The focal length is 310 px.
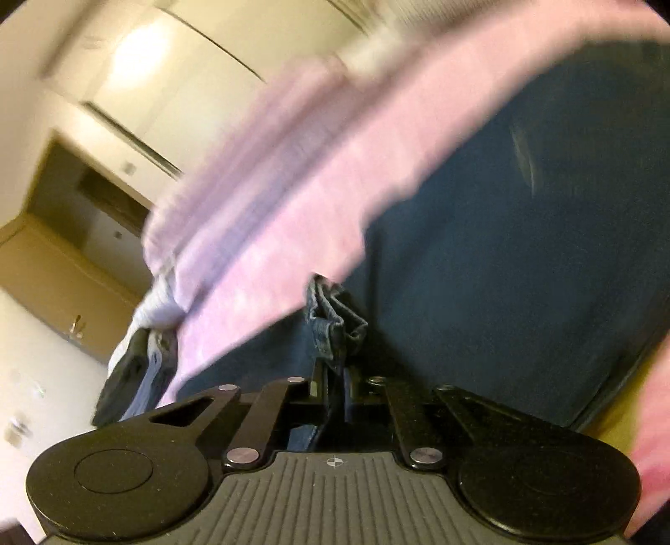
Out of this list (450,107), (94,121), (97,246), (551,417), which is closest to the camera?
(551,417)

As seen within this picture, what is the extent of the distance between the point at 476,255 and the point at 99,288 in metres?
2.820

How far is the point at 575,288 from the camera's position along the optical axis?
0.346 feet

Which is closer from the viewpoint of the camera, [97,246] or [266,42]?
[266,42]

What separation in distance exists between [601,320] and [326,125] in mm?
736

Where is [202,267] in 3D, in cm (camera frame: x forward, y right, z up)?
(78.2, -35.6, 5.9)

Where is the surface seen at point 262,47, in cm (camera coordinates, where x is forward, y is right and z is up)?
(168.8, -52.0, 173.4)

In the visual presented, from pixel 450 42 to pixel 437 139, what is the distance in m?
0.509

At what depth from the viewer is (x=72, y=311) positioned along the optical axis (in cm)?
171.2

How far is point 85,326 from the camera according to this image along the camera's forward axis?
1.745 meters

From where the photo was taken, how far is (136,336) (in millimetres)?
714

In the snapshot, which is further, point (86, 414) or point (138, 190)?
point (138, 190)

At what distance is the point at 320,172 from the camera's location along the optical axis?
63.3 cm

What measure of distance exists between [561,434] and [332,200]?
46.9cm

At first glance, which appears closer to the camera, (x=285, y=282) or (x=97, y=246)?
(x=285, y=282)

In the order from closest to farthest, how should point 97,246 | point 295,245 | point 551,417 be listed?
point 551,417 < point 295,245 < point 97,246

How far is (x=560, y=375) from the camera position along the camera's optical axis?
0.315 feet

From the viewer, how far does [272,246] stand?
0.565m

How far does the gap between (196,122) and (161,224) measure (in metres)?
1.624

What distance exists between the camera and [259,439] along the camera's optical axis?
62 millimetres

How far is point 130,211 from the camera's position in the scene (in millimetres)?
3000

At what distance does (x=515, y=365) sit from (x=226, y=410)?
0.368 ft

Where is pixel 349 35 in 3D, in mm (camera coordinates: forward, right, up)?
(1751, 102, 1893)
